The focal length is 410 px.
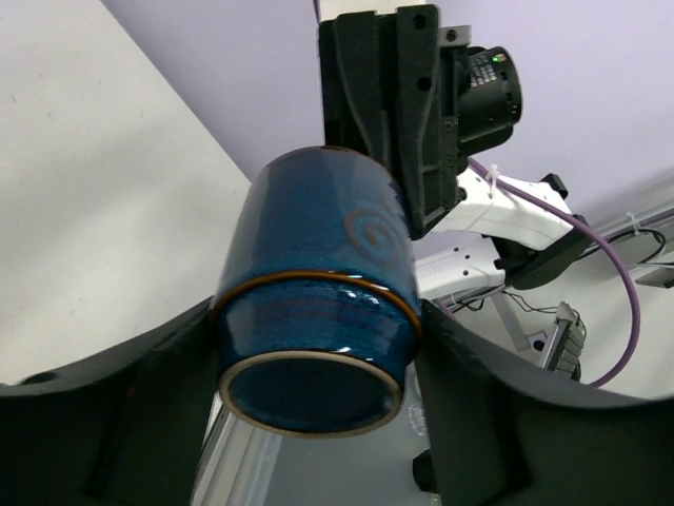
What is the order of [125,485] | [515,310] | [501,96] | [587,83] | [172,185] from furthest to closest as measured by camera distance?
[515,310] > [587,83] > [172,185] > [501,96] > [125,485]

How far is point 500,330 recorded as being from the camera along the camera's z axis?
87.1cm

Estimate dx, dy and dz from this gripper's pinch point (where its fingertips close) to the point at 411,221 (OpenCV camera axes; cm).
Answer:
(3.4, -3.0, 0.6)

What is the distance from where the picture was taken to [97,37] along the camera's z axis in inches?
23.49

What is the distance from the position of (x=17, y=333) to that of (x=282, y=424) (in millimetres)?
343

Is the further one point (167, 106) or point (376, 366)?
point (167, 106)

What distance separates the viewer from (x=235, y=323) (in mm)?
106

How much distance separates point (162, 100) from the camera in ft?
2.17

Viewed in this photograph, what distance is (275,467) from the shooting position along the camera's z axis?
1.689ft

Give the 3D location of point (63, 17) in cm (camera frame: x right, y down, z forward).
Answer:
(-37.3, -32.7, 56.0)

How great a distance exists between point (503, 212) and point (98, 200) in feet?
1.47

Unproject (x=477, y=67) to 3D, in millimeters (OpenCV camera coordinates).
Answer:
(94, -125, 272)

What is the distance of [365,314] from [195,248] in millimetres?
514

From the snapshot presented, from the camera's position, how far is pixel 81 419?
0.202 ft

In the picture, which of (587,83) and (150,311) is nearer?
(150,311)

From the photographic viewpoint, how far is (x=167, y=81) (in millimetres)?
735

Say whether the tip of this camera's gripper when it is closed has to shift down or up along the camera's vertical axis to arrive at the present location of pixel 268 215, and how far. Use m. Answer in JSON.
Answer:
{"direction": "up", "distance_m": 0.030}

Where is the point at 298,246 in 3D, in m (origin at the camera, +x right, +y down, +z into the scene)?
(-0.010, -0.003, 0.109)

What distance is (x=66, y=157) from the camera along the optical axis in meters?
0.47

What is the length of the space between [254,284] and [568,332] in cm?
73.8

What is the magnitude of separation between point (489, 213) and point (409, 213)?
0.28 metres

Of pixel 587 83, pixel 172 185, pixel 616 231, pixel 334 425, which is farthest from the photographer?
pixel 616 231

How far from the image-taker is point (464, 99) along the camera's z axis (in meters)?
0.28

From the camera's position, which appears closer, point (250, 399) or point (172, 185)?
point (250, 399)

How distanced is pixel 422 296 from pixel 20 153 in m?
0.48

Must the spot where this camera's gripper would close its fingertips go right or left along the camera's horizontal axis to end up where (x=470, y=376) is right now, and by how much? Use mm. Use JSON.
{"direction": "right", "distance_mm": 33}

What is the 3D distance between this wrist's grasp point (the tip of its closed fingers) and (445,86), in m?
0.15
